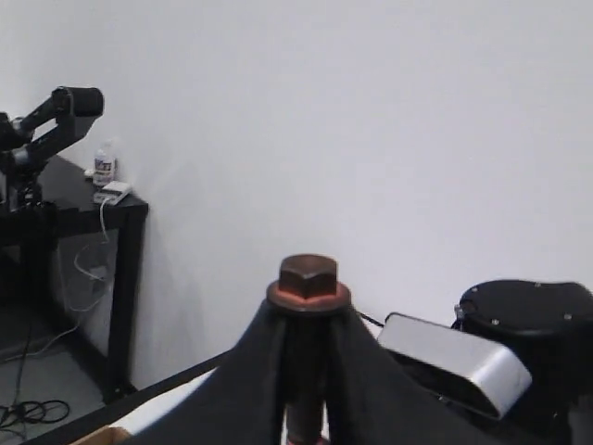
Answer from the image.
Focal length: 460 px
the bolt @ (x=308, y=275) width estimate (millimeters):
13
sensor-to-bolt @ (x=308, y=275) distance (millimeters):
103
